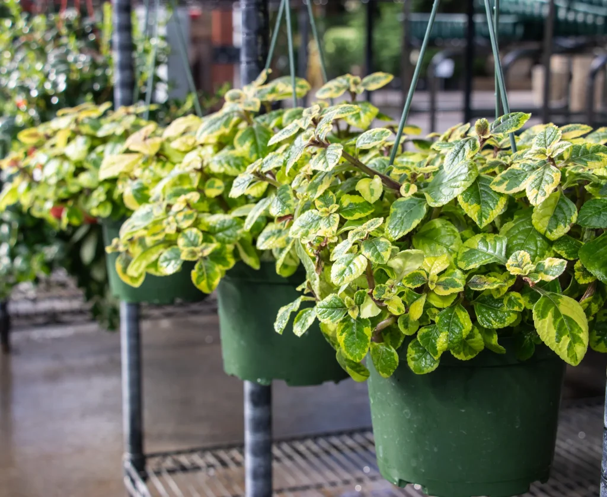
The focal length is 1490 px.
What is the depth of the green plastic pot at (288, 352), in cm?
209.2
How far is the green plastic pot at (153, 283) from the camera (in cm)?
246.7
